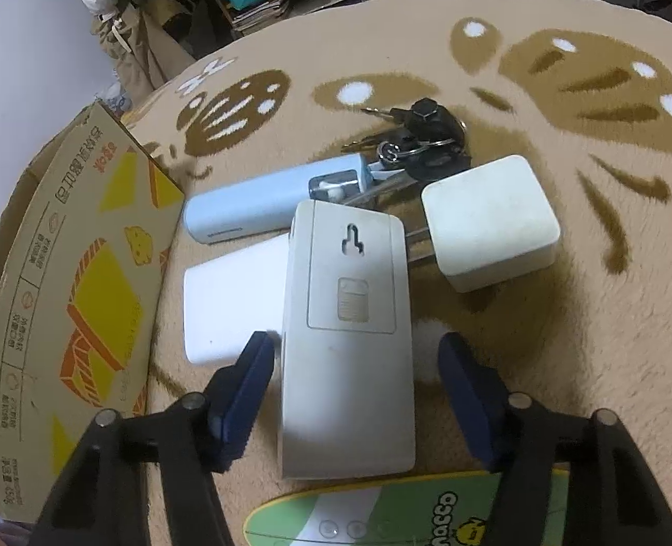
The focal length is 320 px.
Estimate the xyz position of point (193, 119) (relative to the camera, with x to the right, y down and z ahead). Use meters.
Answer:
(-0.151, -0.157, 0.282)

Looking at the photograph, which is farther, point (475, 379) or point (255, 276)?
point (255, 276)

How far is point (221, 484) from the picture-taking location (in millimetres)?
127

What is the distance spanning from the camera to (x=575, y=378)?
93 mm

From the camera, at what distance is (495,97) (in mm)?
158

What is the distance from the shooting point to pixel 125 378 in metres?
0.155

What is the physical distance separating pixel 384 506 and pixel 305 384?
0.194ft

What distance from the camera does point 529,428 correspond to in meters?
0.061

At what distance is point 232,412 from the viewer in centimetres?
7.6

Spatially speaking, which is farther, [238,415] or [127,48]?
[127,48]

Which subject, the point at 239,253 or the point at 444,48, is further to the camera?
the point at 444,48

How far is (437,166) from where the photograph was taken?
5.54 inches

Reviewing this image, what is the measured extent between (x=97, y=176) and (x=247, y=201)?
10.0cm

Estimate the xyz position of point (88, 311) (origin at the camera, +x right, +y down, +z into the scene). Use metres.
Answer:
(-0.137, 0.023, 0.137)

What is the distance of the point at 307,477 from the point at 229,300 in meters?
0.083

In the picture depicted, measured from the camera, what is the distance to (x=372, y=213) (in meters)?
0.137

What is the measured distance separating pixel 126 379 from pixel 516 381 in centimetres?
20.3
